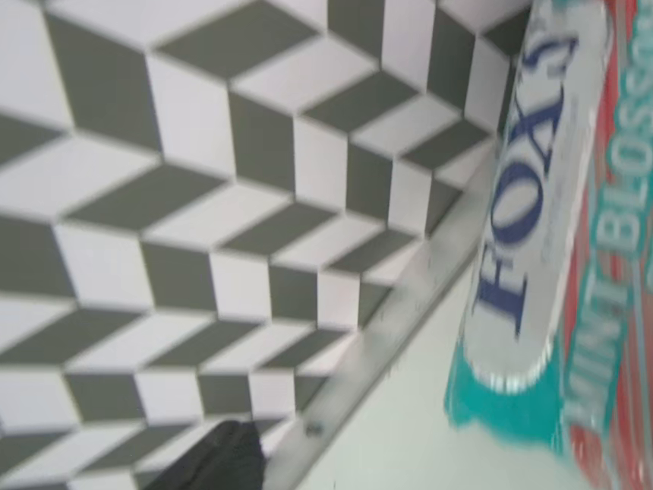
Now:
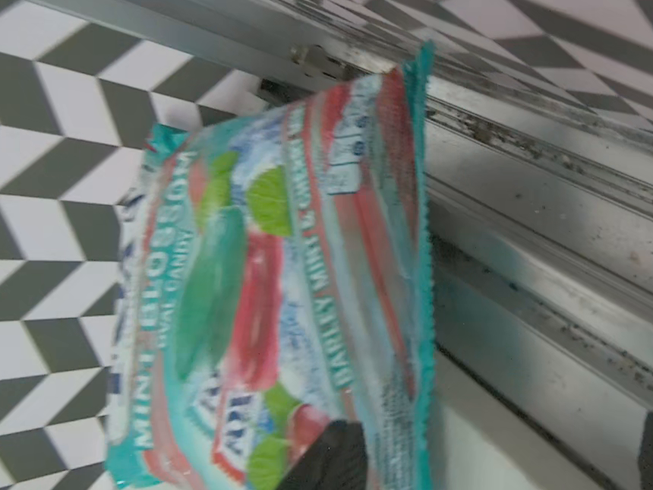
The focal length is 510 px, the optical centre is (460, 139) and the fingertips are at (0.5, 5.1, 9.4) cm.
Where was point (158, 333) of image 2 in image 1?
[646, 266]
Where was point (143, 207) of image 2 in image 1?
[582, 57]
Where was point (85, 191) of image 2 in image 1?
[459, 5]
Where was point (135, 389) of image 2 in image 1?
[576, 331]
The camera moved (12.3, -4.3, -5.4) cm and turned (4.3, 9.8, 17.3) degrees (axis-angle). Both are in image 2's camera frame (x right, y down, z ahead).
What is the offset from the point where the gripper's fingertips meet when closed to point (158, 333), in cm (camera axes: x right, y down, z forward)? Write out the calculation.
Match in image 1: (646, 266)
Lens distortion: small
Corrected for the turn = (646, 266) rotated by (-4.3, -9.8, -17.3) degrees = (589, 253)
Shift in x = 589 - 158 = 431 px
Pixels from centre = 589 - 460 = 129 px
Depth = (focal length · move right - pixels from centre · move ahead) / shift = (510 · 12.3 - 129 · (-5.4)) / 431 = (6273 - (-696.6)) / 431 = 6969.6 / 431 = 16.2 cm
Right of the camera ≈ -9.7 cm
Down from the camera ≈ 5.8 cm
Offset = (right, down, depth) - fingertips = (-9.7, 5.8, 16.2) - (0.5, 5.1, 9.4) = (-10.2, 0.7, 6.8) cm
If I closed now, would that point be between the fingertips? no
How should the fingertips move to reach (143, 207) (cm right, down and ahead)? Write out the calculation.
Match in image 1: (582, 57)
Lens distortion: small
Corrected for the turn = (582, 57) rotated by (-4.3, -9.8, -17.3) degrees = (470, 78)
Shift in x = 470 - 143 = 327 px
Pixels from centre = 470 - 460 = 10 px
Depth = (focal length · move right - pixels from centre · move ahead) / shift = (510 · 12.3 - 10 · (-5.4)) / 327 = (6273 - (-54)) / 327 = 6327 / 327 = 19.3 cm
Right of the camera ≈ -12.1 cm
Down from the camera ≈ 2.4 cm
Offset = (right, down, depth) - fingertips = (-12.1, 2.4, 19.3) - (0.5, 5.1, 9.4) = (-12.6, -2.7, 9.9) cm
If I closed now, would that point be between the fingertips? no
